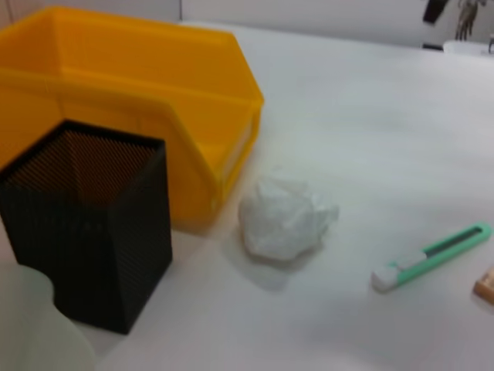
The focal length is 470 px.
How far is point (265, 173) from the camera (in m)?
0.454
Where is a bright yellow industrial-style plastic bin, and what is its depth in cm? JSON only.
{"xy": [65, 57], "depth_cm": 46.7}
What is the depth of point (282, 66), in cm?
65.8
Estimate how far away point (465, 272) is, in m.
0.360
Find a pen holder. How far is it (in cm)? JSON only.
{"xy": [85, 212], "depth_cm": 24.5}
